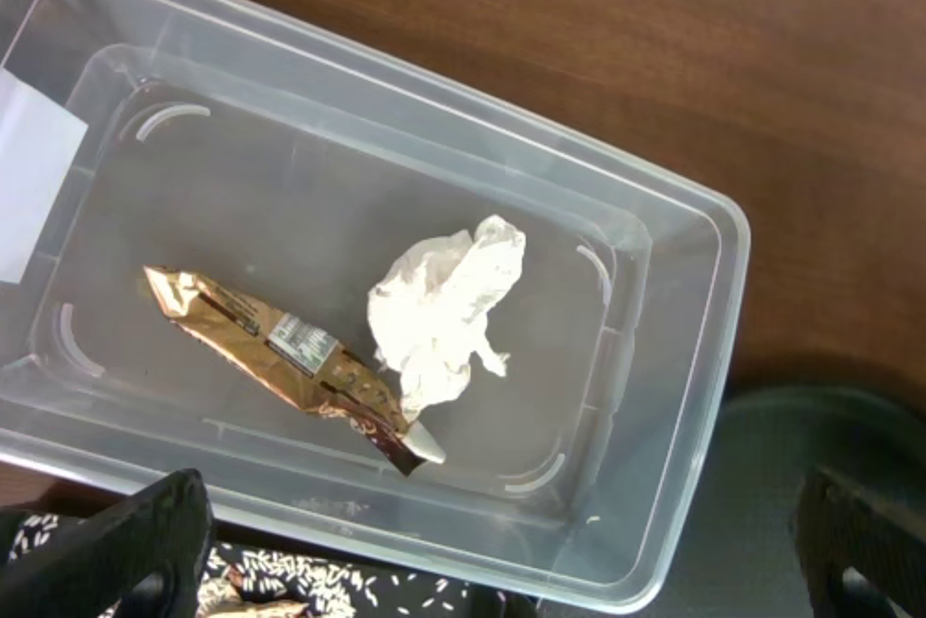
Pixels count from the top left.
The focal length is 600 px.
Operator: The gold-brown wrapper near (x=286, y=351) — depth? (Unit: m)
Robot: Roughly 0.297 m from the viewpoint.
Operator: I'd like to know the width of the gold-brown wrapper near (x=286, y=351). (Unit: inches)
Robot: About 1.4 in, judging by the image.
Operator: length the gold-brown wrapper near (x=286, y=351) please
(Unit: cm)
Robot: I'd put the gold-brown wrapper near (x=286, y=351) at 14.0 cm.
